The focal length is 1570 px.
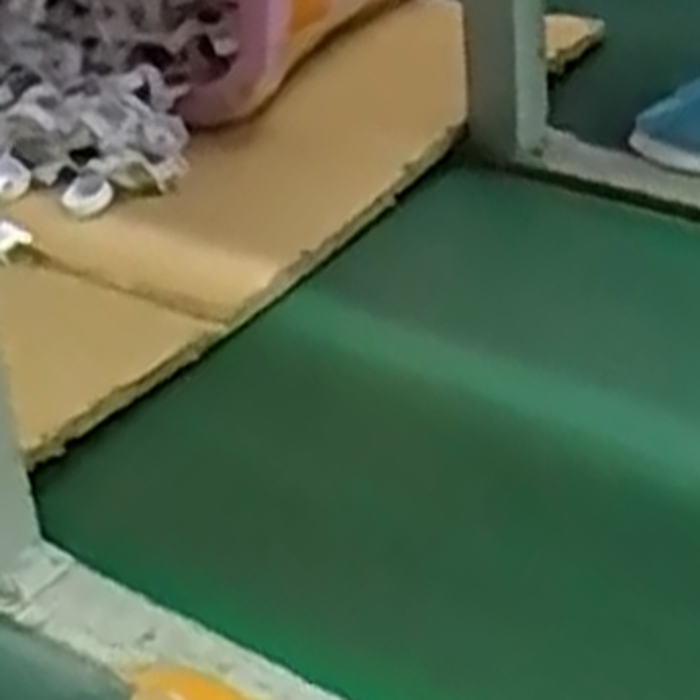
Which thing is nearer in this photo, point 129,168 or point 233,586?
point 233,586

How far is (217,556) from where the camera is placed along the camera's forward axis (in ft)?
2.501

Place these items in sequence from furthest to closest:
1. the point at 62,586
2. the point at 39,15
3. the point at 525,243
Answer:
the point at 39,15 → the point at 525,243 → the point at 62,586

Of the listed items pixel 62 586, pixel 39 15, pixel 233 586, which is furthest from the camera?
pixel 39 15

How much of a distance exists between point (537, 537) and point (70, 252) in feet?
1.070

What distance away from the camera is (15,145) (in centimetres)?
95.9

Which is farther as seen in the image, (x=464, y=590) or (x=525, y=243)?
(x=525, y=243)

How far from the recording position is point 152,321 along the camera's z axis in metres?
0.817

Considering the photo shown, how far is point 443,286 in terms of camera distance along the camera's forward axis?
0.847 metres

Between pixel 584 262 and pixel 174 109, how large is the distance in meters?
0.289

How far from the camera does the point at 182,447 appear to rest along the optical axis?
78.1 centimetres

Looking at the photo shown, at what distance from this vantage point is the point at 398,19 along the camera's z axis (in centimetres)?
109.7

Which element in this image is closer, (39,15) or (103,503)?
(103,503)

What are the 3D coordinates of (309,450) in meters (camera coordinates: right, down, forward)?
(-0.020, 0.049, 0.792)

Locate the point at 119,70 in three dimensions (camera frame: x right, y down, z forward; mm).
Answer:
(-148, -179, 996)

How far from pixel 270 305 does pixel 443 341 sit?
3.71 inches

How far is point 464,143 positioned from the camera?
948 millimetres

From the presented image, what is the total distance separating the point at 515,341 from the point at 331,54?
12.13 inches

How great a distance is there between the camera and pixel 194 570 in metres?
0.759

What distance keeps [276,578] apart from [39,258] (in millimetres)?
254

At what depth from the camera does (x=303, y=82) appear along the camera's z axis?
40.00 inches

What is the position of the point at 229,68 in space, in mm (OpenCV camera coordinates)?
(-74, -173, 957)

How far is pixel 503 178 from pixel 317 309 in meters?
0.140
